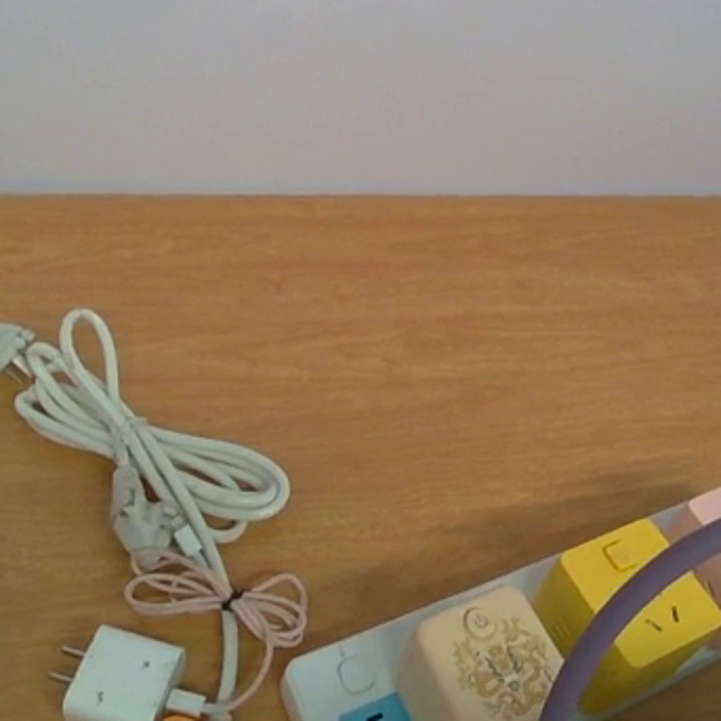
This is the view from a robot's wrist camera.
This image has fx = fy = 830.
Q: Suppose a gust pushed the plug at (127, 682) rightward in the camera's view. Would that bring it nearer to the white power strip side to side?
A: yes
Q: Sweeping the white power strip away from the plug means moving it which way in the image, right or left?
A: right
